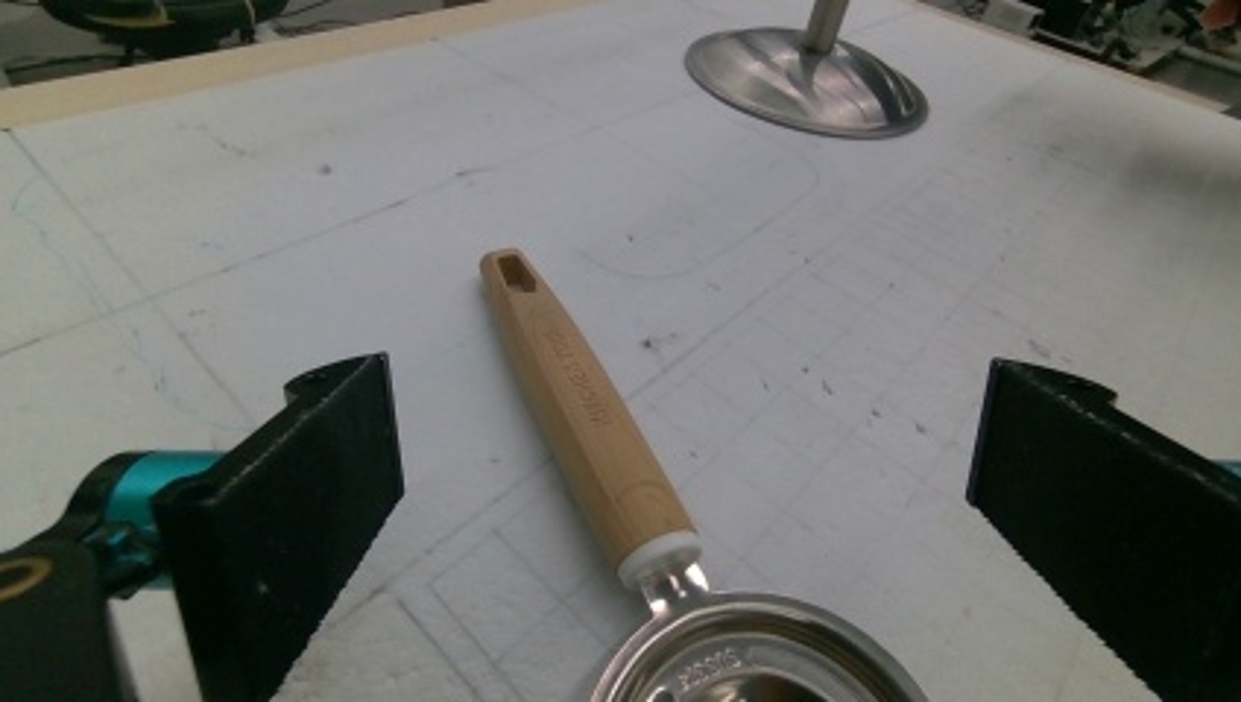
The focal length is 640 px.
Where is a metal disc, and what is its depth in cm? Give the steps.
Pixel: (832, 95)
Endpoints: (689, 54), (926, 110)
Size in pixels = sqrt((926 - 689)**2 + (110 - 54)**2) = 244 px
Real size ~ 14.5 cm
Distance = focal length * real size / size in pixels = 640 * 14.5 / 244 = 38.0 cm
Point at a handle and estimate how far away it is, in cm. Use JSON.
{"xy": [627, 498], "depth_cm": 14.4}
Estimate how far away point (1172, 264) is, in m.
0.29
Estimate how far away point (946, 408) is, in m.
0.20
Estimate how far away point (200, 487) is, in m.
0.06
